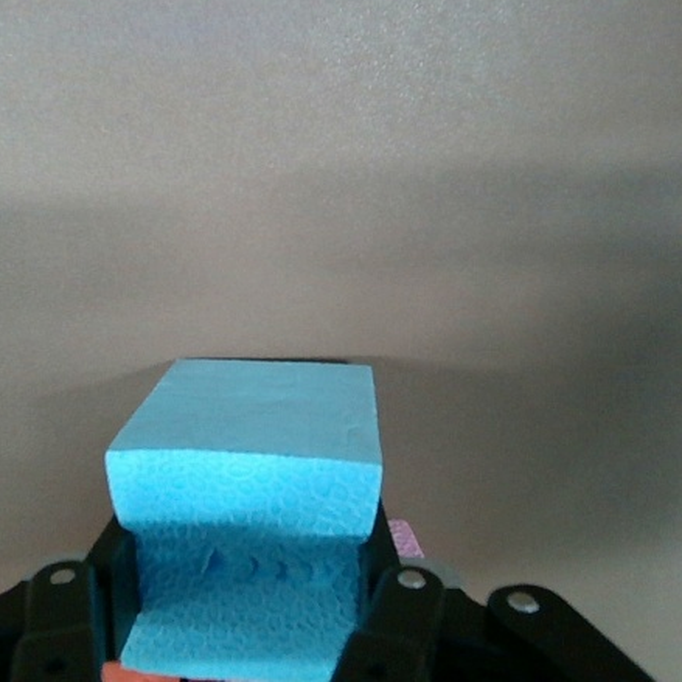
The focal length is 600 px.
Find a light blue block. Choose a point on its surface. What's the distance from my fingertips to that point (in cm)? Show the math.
Where the fingertips would meet: pixel (252, 543), depth ≈ 16.4 cm
Light blue block: pixel (246, 465), depth ≈ 12.8 cm
Ahead = object depth - fingertip depth = 12.8 - 16.4 = -3.6 cm
Right of the fingertips ≈ 0.1 cm
Down from the fingertips ≈ -3.0 cm
Distance = √(ahead² + right² + down²) = √((-3.6)² + 0.1² + (-3.0)²) = 4.7 cm
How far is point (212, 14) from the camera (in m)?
0.16
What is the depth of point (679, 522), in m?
0.23
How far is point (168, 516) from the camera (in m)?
0.13
